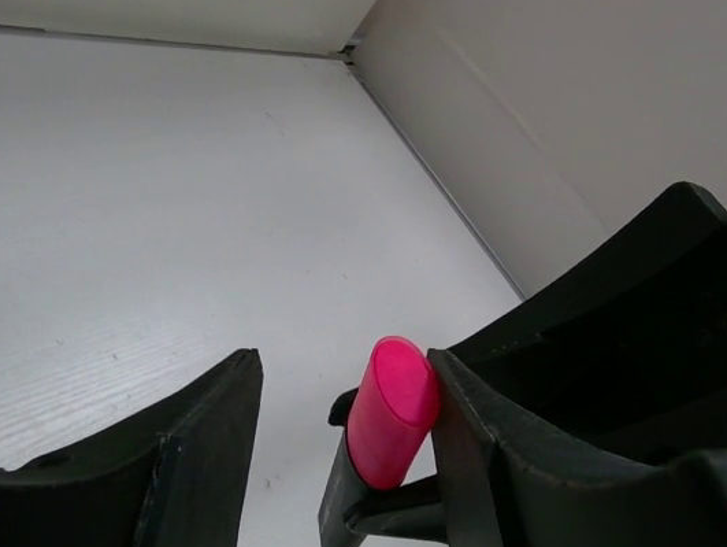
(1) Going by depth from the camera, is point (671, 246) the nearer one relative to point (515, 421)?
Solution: No
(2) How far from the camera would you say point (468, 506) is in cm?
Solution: 8.3 centimeters
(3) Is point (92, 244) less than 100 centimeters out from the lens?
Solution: Yes
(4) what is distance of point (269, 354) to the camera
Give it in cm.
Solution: 51.4 centimeters
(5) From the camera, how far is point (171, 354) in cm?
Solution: 45.5 centimeters
